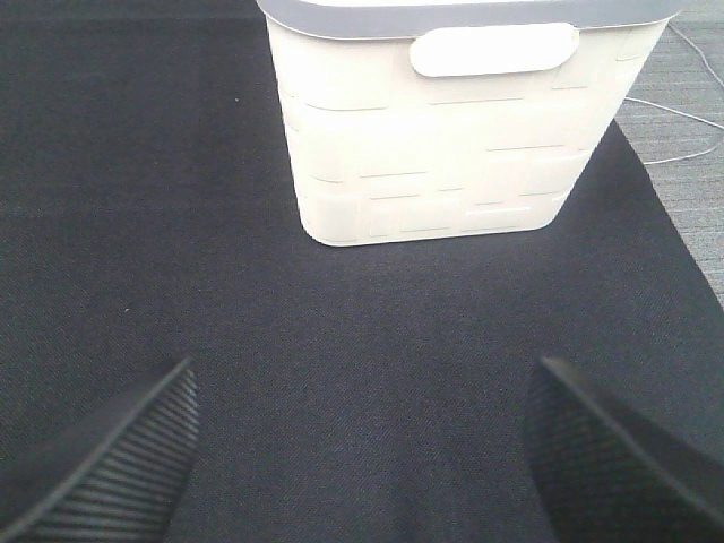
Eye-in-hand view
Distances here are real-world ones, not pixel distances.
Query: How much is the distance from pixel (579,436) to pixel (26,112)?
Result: 58.4 centimetres
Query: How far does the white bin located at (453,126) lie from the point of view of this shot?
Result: 34.7 centimetres
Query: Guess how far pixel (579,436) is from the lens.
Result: 9.7 centimetres
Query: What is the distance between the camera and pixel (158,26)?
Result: 63.4 centimetres
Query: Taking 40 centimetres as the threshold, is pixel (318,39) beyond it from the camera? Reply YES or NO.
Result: NO
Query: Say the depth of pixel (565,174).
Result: 40.2 centimetres
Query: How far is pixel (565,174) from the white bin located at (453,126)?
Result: 10.6 centimetres
